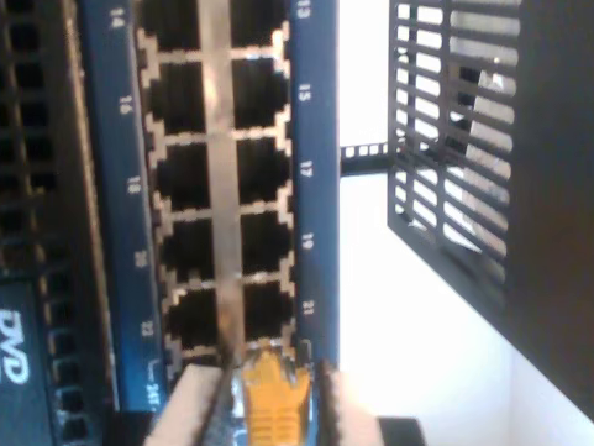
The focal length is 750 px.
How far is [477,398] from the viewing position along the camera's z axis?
3.115 meters

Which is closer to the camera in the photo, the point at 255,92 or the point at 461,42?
the point at 255,92

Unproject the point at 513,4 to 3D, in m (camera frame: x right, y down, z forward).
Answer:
(0.113, -0.115, 0.402)

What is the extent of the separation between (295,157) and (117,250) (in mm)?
38

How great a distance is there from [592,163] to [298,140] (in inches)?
9.59

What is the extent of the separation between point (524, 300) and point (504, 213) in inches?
1.99

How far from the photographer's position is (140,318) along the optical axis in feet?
0.473

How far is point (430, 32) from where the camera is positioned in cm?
51.9

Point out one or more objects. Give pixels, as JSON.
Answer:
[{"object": "yellow cable", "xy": [273, 410]}]

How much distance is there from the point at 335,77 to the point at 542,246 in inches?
11.25

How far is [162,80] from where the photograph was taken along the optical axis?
0.443ft

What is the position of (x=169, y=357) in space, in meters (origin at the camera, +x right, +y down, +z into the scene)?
(-0.025, 0.027, 0.149)

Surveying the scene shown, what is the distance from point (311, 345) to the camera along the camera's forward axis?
0.157 m

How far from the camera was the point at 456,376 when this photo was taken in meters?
3.026

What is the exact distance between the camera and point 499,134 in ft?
1.420

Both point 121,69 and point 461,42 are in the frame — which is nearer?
point 121,69

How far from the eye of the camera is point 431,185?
0.547m
